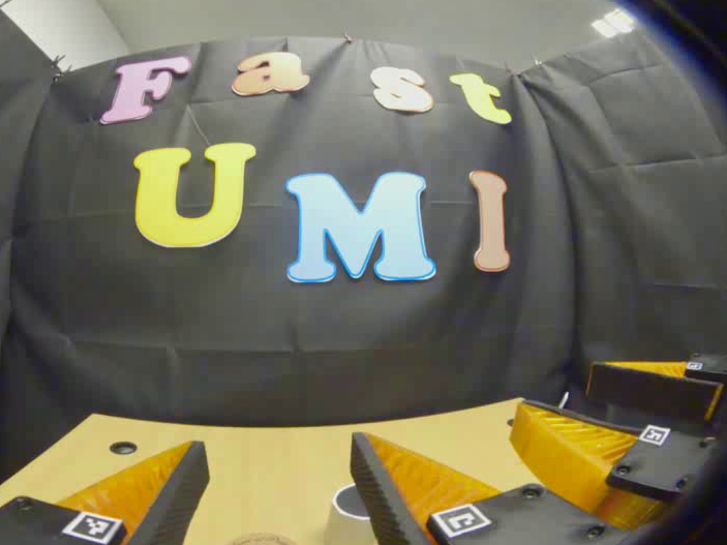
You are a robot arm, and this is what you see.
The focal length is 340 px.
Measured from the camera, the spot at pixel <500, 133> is 120.0 cm away.
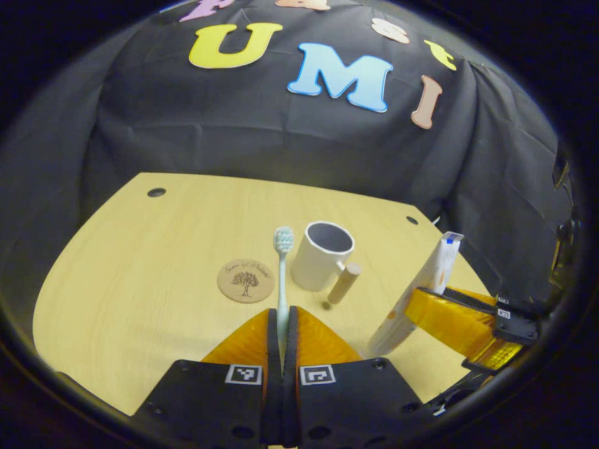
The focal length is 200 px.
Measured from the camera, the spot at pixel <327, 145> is 77.8 cm away.
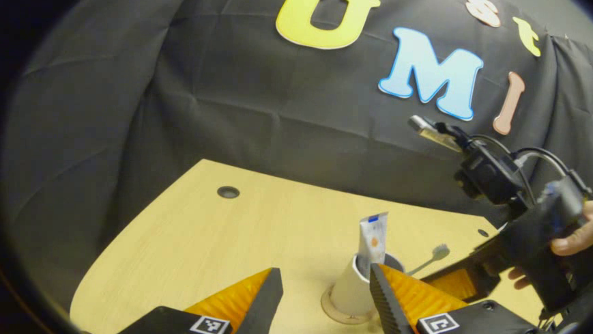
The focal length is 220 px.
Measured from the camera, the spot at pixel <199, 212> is 51.1 cm away.
